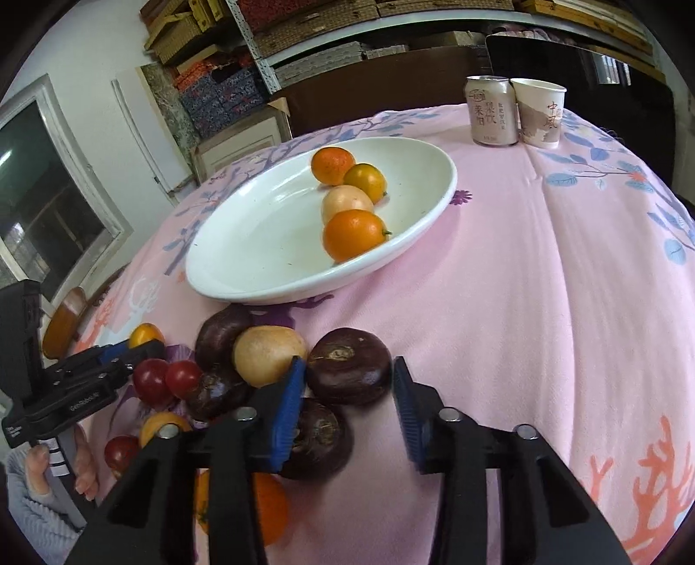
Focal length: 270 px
Question: Camera-to-pixel (293, 240) range?
Answer: 22.7cm

Question: How much further from the lens than pixel (324, 102) is pixel (187, 175)?
Answer: 32.0cm

Question: Let me know the depth of pixel (158, 316).
Answer: 24.3cm

Question: Tell me how far into the scene pixel (162, 133) sits, measured from the camera.
Answer: 99.2cm

Question: So how far is pixel (158, 316) from pixel (187, 175)?
Answer: 141.9cm

